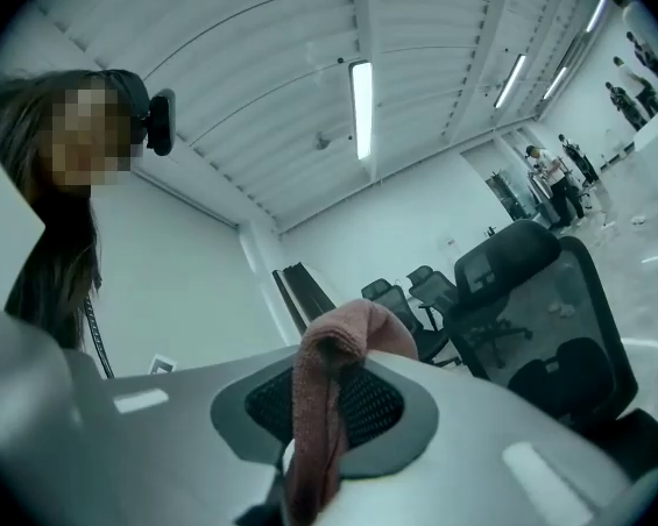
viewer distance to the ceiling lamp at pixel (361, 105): 1310 mm
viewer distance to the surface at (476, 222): 2620 mm
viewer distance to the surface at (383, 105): 1629 mm
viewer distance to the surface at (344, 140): 2118 mm
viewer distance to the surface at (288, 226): 3159 mm
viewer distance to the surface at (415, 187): 2985 mm
